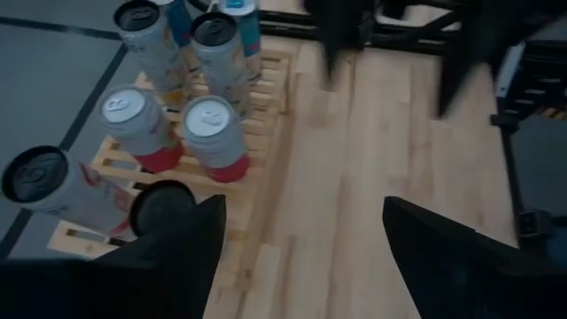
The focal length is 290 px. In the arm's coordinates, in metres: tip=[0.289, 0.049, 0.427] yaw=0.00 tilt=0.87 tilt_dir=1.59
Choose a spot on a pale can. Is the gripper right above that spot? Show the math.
Pale can: at (136, 123)
Going straight down, the gripper lands at: (300, 300)
Offset right in the image ~ -0.181 m
Offset up in the image ~ 0.160 m
Image right, in the arm's axes = (cos(yaw), sin(yaw)) = (cos(0.00), sin(0.00)) = (1.000, 0.000)
Image up, in the arm's axes = (-sin(yaw), cos(yaw)) = (0.000, 1.000)
Move = offset right * image right + offset up * image up = -0.181 * (1.000, 0.000) + 0.160 * (0.000, 1.000) = (-0.181, 0.160) m
Target = tip + move = (0.289, 0.049) + (-0.181, 0.160) = (0.108, 0.209) m
Length of the move = sqrt((-0.181)**2 + 0.160**2) = 0.242 m
Lined up (within 0.02 m)? 0.242 >= 0.02, so no
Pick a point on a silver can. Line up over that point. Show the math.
Silver can: at (217, 44)
Going straight down, the gripper lands at: (300, 300)
Offset right in the image ~ -0.087 m
Offset up in the image ~ 0.231 m
Image right, in the arm's axes = (cos(yaw), sin(yaw)) = (cos(0.00), sin(0.00)) = (1.000, 0.000)
Image up, in the arm's axes = (-sin(yaw), cos(yaw)) = (0.000, 1.000)
Move = offset right * image right + offset up * image up = -0.087 * (1.000, 0.000) + 0.231 * (0.000, 1.000) = (-0.087, 0.231) m
Target = tip + move = (0.289, 0.049) + (-0.087, 0.231) = (0.202, 0.280) m
Length of the move = sqrt((-0.087)**2 + 0.231**2) = 0.247 m
Lined up to begin with (within 0.02 m)? 0.247 >= 0.02, so no
